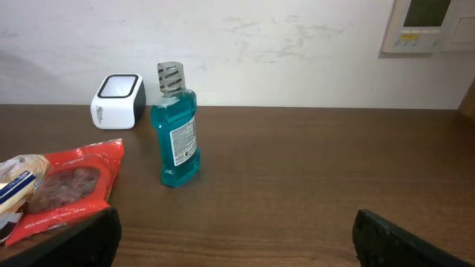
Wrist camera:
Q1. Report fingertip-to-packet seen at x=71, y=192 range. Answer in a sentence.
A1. The distance separating the packet seen at x=71, y=192 from the fingertips is 29.9cm.

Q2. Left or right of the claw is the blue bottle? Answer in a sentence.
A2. To reach the blue bottle, the hand has to go left.

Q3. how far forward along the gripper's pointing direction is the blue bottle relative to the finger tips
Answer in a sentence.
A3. In the pointing direction, the distance still to close between the jaws and the blue bottle is 21.4cm.

